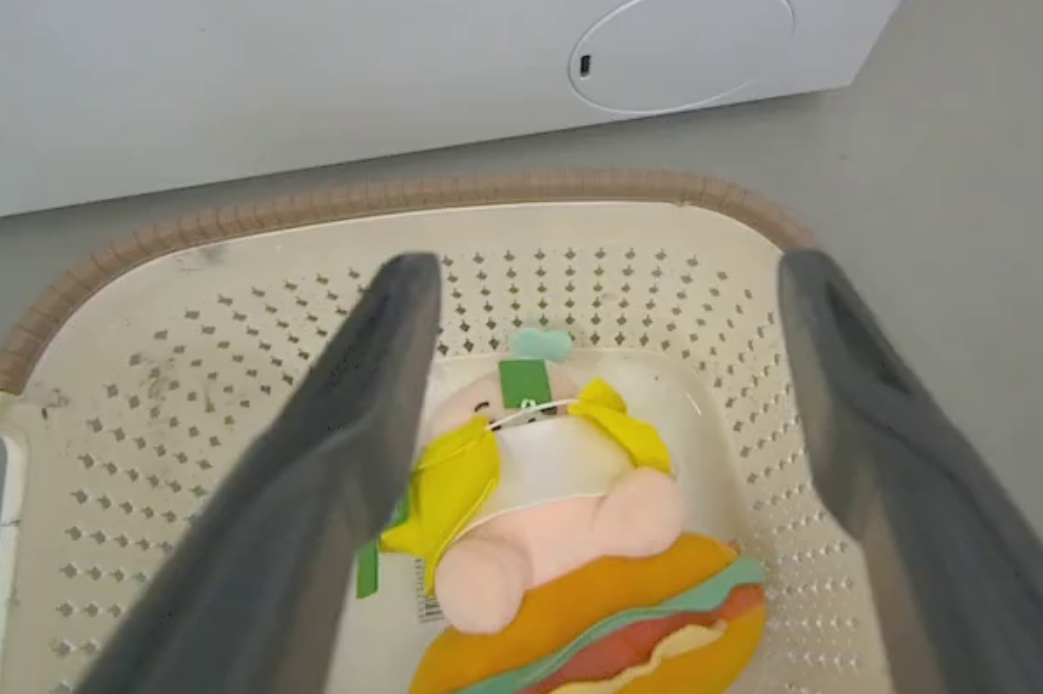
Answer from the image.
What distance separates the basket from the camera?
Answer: roughly 34.2cm
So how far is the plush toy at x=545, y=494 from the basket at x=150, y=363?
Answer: roughly 16.7cm
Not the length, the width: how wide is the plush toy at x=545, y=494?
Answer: roughly 11.9cm
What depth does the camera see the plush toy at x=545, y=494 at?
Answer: roughly 34.3cm
